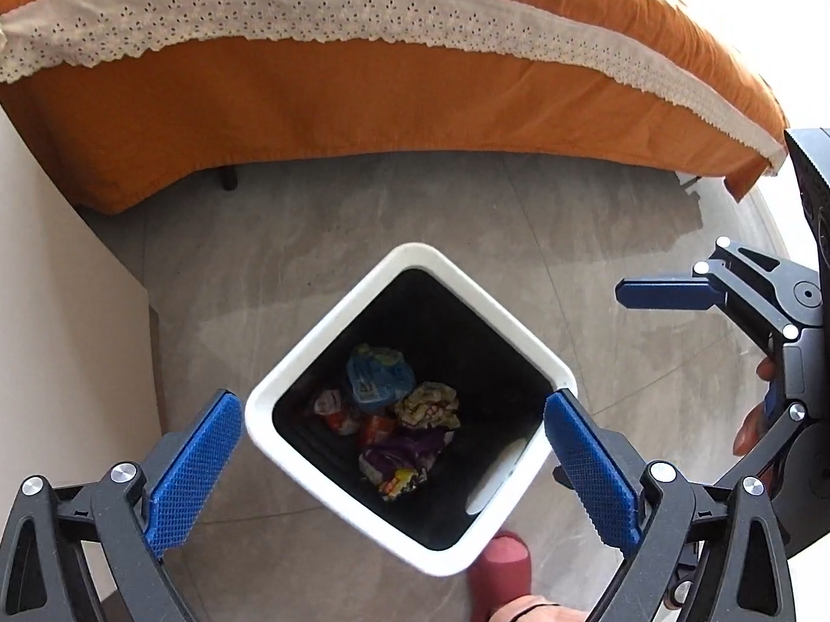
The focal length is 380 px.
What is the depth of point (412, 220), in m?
0.666
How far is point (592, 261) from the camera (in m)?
0.729
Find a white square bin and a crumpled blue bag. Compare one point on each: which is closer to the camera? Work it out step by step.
White square bin: at (291, 373), depth ≈ 25.4 cm
Crumpled blue bag: at (376, 378), depth ≈ 44.1 cm
Compare the depths: 25.4 < 44.1
Closer: white square bin
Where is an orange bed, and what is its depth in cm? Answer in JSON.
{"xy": [364, 8], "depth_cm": 28.9}
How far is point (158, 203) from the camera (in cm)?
57.5
